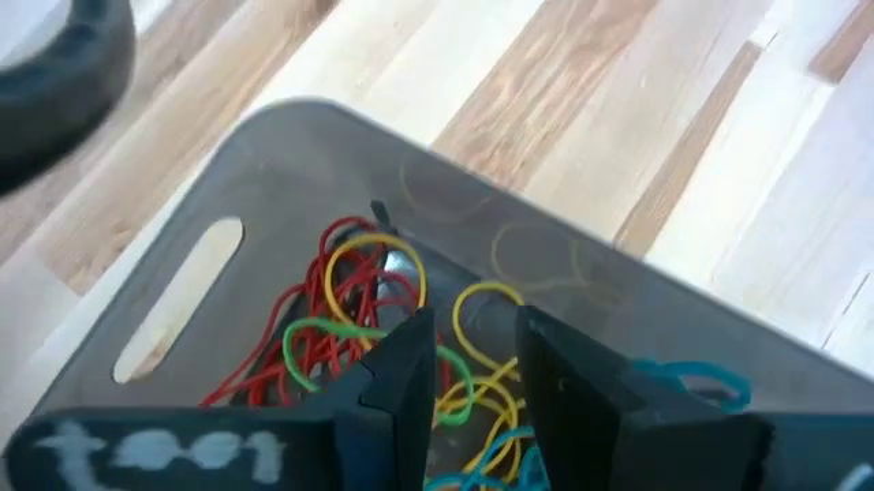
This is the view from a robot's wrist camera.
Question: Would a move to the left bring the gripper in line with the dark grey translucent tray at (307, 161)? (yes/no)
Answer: yes

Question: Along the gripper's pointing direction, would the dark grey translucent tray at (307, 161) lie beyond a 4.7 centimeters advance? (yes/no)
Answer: yes

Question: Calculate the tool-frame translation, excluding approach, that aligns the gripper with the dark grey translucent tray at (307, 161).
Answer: left: 7.3 centimeters, up: 2.4 centimeters

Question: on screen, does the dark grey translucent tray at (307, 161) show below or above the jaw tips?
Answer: above

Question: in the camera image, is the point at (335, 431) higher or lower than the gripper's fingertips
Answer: lower

